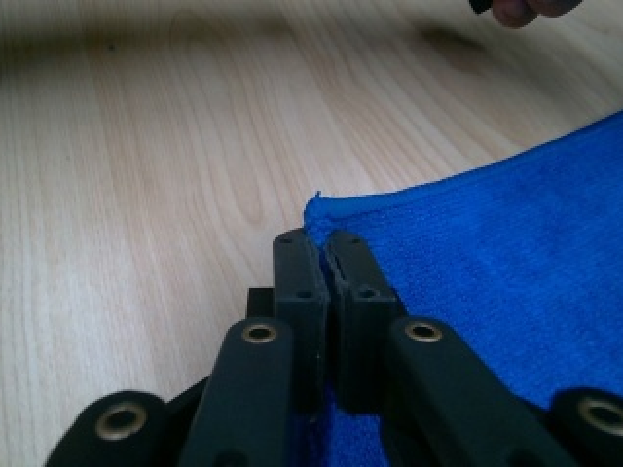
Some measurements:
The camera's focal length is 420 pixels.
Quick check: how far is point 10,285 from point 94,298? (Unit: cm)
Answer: Approximately 2.6 cm.
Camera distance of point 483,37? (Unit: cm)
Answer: Approximately 22.9 cm.
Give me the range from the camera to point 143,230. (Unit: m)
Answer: Looks like 0.139 m.
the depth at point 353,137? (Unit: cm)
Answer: Close to 17.7 cm.
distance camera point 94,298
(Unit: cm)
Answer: 12.5 cm from the camera.
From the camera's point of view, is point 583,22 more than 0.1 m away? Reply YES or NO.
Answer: YES
